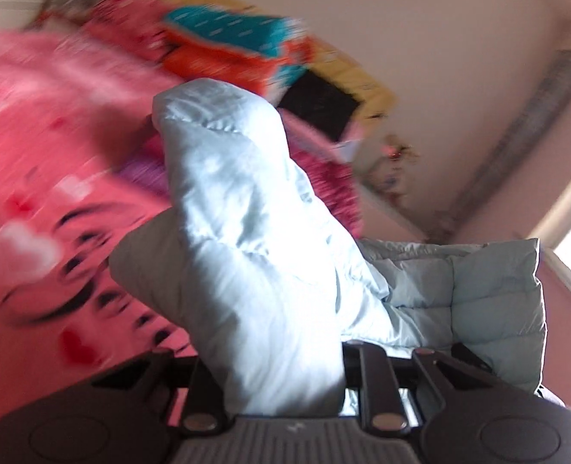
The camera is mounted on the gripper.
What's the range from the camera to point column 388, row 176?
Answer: Looks like 1.89 metres.
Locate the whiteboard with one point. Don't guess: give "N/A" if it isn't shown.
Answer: N/A
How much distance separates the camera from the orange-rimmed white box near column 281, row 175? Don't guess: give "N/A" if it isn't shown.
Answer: N/A
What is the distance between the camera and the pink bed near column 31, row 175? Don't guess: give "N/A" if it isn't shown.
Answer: 0.37 metres.
